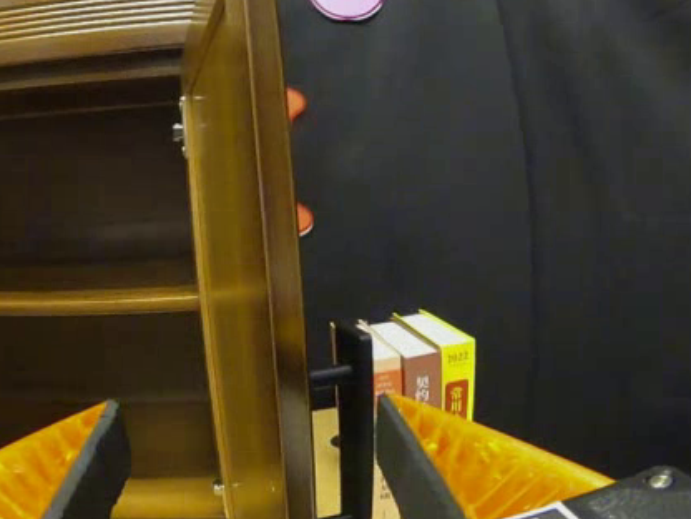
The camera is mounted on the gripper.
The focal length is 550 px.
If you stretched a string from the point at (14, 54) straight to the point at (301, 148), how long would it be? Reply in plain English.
Looks like 65.5 centimetres.
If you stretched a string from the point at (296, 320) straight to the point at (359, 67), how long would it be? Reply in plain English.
Looks like 93.5 centimetres.
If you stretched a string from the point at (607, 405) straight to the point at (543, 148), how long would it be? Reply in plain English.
Looks like 61.9 centimetres.
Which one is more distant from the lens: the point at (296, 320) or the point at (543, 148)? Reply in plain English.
It would be the point at (543, 148).
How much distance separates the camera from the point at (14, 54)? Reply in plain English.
Its depth is about 36.0 centimetres.
